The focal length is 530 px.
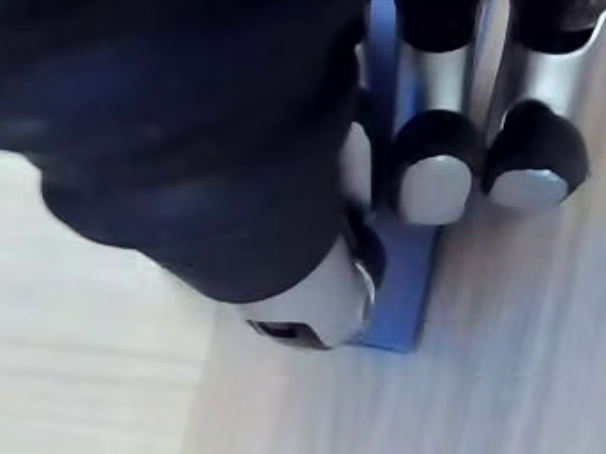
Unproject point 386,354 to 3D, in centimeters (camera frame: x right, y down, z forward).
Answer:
(2.9, 4.5, 18.4)

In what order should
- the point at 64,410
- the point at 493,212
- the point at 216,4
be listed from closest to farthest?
the point at 216,4 < the point at 493,212 < the point at 64,410

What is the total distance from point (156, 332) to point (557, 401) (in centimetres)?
26.1

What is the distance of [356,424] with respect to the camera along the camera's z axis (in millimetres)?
194

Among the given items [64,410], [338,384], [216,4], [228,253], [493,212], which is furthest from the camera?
[64,410]

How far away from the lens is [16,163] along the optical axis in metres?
0.308

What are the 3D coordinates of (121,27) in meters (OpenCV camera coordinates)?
(-0.015, -0.017, 0.048)

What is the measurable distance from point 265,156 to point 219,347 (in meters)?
0.286

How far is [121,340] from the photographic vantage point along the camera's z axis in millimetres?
321

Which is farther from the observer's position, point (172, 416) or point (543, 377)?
point (172, 416)

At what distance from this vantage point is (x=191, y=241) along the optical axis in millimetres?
67

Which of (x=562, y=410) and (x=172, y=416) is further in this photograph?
(x=172, y=416)

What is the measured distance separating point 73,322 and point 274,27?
0.982 ft

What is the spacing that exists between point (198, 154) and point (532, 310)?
0.333 ft

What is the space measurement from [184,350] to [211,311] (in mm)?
29

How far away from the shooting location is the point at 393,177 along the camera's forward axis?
0.395ft

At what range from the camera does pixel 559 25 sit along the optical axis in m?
0.099

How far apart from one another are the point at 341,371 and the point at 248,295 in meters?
0.136

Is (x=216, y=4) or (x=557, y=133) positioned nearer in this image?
(x=216, y=4)

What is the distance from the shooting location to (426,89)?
4.85 inches

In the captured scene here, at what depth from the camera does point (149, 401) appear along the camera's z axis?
1.066ft

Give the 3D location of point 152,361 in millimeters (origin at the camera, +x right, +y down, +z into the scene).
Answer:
(-91, 82, 327)

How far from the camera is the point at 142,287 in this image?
326 millimetres
